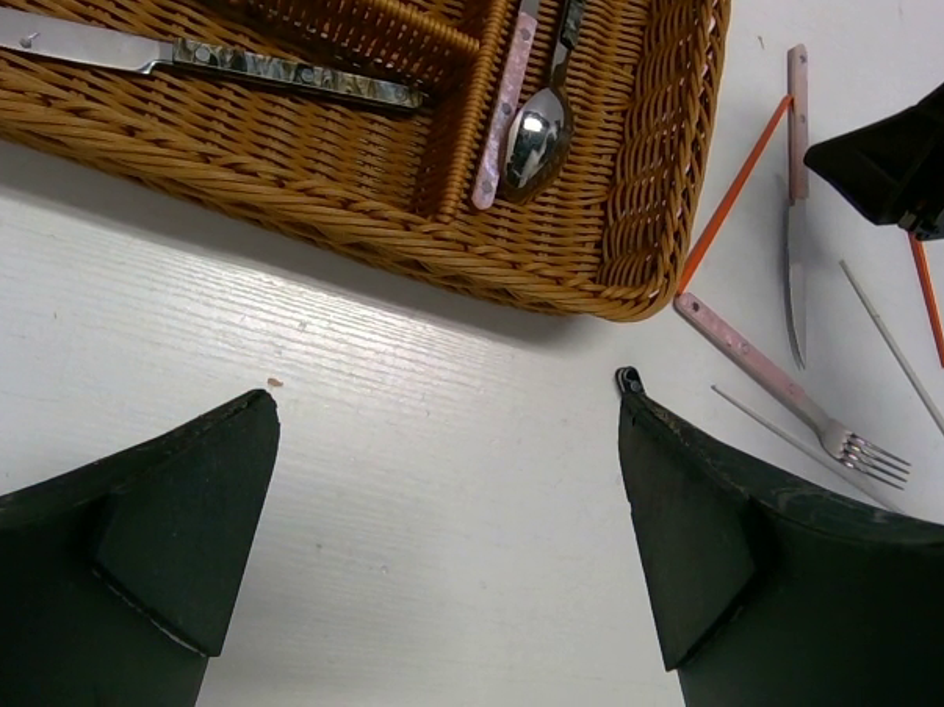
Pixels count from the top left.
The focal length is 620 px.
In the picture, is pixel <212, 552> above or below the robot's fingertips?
In the picture, pixel <212, 552> is below the robot's fingertips.
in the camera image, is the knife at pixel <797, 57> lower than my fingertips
No.
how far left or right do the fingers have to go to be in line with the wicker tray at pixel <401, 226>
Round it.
It comes to 0.02 m to the left.
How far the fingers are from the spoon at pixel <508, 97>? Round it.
About 0.23 m straight-line.
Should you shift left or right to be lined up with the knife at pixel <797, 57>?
Should be right.
